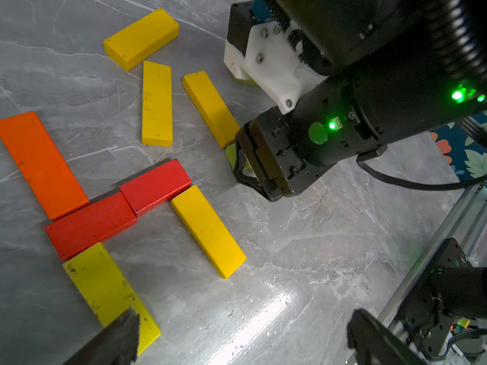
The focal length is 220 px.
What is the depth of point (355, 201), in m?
0.334
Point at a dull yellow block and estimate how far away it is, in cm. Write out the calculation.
Position in the image: (219, 119)
Edges: (200, 114), (223, 100)
Size in the image = √((223 − 200)² + (114 − 100)²) = 27 px
Physical size ≈ 3.3 cm
Distance = focal length × physical size / size in the image = 220 × 3.3 / 27 = 26.9 cm
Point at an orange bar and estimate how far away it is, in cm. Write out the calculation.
Position in the image: (39, 160)
Edges: (13, 116), (70, 212)
Size in the image = √((70 − 13)² + (212 − 116)²) = 112 px
Physical size ≈ 9.0 cm
Distance = focal length × physical size / size in the image = 220 × 9.0 / 112 = 17.7 cm
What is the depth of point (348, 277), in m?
0.289
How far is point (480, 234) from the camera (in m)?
0.448
